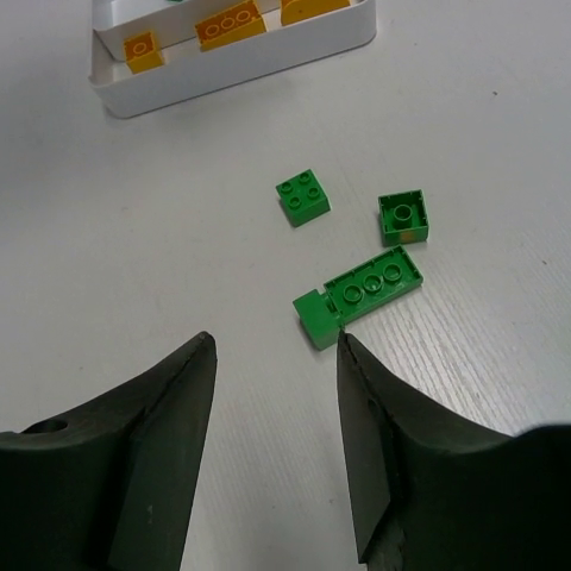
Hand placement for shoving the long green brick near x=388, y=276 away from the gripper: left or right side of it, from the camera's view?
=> Left.
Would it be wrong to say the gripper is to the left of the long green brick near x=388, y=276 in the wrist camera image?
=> No.
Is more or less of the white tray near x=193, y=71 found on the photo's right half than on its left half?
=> Less.
